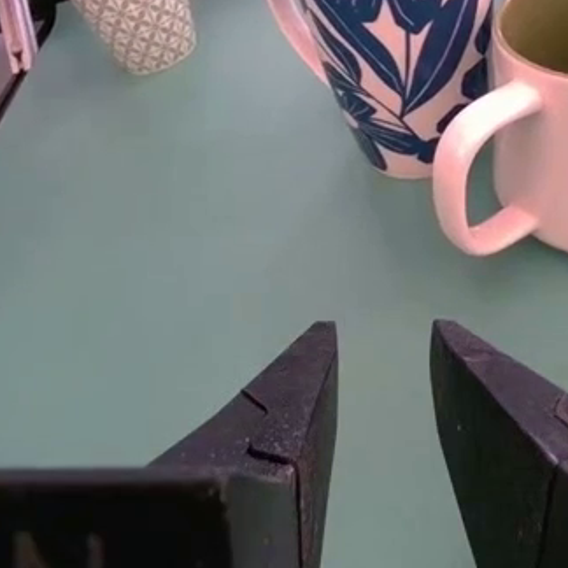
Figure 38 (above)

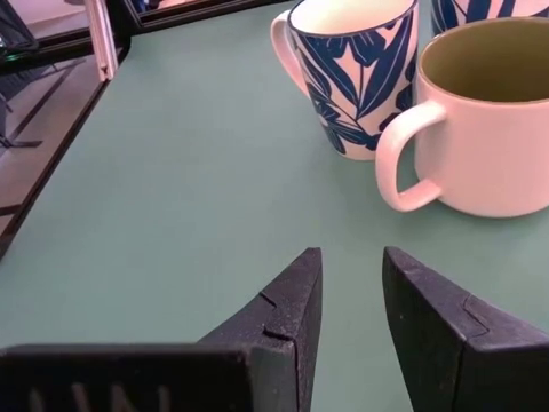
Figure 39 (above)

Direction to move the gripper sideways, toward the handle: right.
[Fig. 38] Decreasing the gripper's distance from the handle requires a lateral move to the right.
